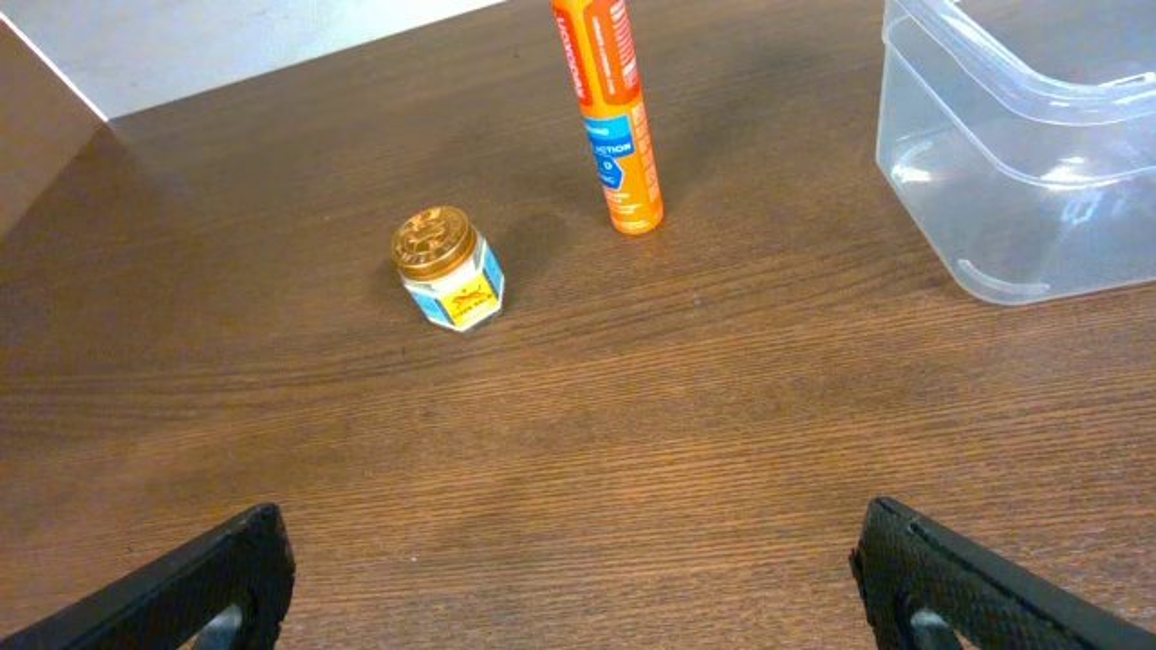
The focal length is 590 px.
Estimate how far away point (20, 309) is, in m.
0.425
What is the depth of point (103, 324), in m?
0.385
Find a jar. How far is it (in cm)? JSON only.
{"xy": [443, 255], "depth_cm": 26.1}
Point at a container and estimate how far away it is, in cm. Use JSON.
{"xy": [591, 51], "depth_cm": 22.9}
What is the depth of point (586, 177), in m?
0.347
